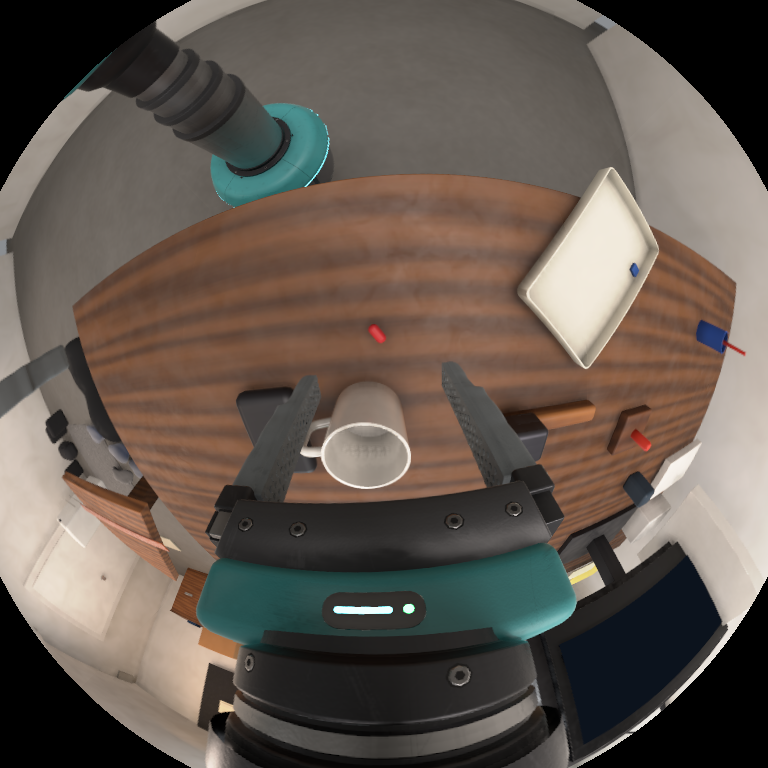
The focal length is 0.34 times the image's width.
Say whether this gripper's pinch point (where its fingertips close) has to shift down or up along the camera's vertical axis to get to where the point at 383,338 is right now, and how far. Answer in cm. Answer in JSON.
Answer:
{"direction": "up", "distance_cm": 4.7}

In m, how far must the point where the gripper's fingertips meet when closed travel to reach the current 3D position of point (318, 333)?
0.152

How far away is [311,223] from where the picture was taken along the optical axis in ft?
0.765

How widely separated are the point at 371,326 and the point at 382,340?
0.065 ft

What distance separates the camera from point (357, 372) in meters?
0.312

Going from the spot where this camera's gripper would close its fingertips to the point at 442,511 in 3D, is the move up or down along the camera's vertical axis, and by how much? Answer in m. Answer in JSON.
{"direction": "down", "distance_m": 0.033}

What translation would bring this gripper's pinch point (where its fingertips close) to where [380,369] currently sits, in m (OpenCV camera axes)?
(-0.001, -0.015, 0.142)

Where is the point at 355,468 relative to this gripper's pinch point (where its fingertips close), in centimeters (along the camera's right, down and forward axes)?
(-3.0, 10.1, 12.2)

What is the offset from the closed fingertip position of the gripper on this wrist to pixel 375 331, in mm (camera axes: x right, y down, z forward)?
(-6, -54, 109)

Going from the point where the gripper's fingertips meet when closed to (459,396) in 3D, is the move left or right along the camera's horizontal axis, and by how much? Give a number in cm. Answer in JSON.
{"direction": "right", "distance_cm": 4.1}

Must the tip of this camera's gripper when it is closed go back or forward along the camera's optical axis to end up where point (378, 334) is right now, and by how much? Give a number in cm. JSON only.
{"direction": "forward", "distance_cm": 11.1}

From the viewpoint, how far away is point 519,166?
72.2 cm

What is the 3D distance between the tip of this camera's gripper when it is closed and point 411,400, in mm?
168

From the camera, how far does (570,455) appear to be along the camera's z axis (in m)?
0.395

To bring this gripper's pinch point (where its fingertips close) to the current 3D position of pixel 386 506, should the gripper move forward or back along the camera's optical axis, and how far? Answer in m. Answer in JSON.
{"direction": "back", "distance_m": 0.110}

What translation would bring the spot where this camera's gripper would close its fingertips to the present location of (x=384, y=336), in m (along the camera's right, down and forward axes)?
(0.003, -0.050, 0.114)

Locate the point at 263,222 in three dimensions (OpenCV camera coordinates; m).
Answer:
(-0.134, -0.180, 0.228)

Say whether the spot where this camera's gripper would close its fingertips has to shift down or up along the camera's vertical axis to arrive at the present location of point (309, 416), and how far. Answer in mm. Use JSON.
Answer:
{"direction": "down", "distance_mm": 21}

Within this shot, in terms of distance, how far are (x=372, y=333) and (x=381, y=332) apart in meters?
0.010
